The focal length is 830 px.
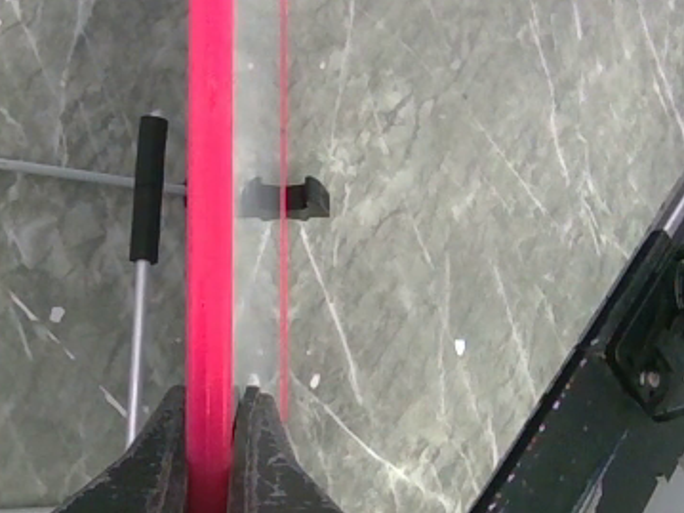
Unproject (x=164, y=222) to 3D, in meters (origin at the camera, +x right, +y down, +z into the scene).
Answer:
(-0.086, -0.016, 0.392)

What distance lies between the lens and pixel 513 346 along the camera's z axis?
526 millimetres

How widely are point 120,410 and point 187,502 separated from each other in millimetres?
290

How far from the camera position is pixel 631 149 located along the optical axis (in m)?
0.620

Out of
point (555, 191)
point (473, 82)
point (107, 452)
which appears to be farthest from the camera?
point (555, 191)

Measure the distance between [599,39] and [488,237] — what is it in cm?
18.9

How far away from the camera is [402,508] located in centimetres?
46.0

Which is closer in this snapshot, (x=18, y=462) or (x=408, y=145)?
(x=18, y=462)

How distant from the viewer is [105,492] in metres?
0.090

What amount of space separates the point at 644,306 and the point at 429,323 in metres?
0.192

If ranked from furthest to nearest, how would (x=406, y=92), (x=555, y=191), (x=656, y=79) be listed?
(x=656, y=79)
(x=555, y=191)
(x=406, y=92)

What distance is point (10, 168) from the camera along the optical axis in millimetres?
348

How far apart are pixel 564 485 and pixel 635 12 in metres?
0.348

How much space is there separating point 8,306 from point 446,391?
258mm

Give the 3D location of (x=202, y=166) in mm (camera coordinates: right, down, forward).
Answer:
(-19, -12, 108)

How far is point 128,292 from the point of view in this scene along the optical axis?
376 millimetres

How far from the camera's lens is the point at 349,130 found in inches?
18.35

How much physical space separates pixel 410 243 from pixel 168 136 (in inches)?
6.22

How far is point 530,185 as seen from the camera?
55.1cm

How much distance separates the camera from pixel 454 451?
487 mm

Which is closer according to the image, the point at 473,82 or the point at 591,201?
the point at 473,82

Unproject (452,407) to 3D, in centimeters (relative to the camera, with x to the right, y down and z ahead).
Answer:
(6.4, 8.9, 49.0)

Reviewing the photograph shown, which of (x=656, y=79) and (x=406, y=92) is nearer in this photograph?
(x=406, y=92)
